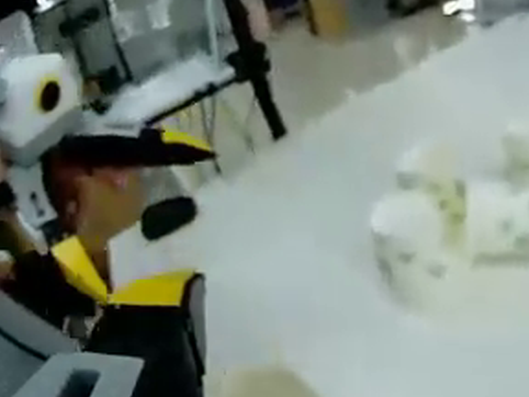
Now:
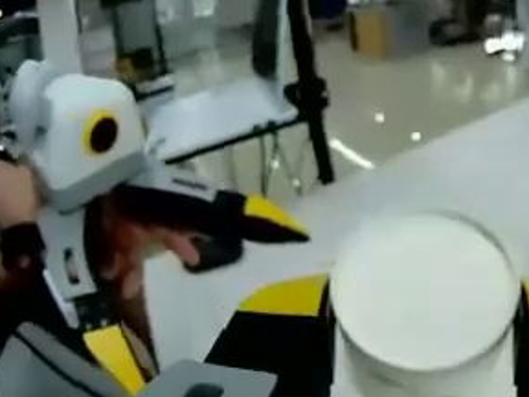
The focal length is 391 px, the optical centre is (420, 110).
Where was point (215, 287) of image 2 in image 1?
[172, 246]
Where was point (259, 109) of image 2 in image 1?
[200, 76]
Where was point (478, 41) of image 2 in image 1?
[435, 5]
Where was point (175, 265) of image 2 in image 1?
[136, 236]
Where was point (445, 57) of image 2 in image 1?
[406, 27]
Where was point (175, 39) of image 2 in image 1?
[137, 53]
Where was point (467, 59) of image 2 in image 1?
[427, 25]
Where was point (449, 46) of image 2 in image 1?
[408, 16]
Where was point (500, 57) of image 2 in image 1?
[459, 18]
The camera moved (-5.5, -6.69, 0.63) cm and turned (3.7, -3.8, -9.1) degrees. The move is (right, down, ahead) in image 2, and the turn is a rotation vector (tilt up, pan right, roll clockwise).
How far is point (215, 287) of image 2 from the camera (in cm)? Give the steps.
Same point in image 1: (172, 246)
Lens distortion: too large to triangulate
Depth by eye ≈ 41.4 cm
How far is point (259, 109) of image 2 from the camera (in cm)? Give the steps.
Same point in image 1: (200, 76)
Lens distortion: too large to triangulate
Depth by eye ≈ 60.0 cm
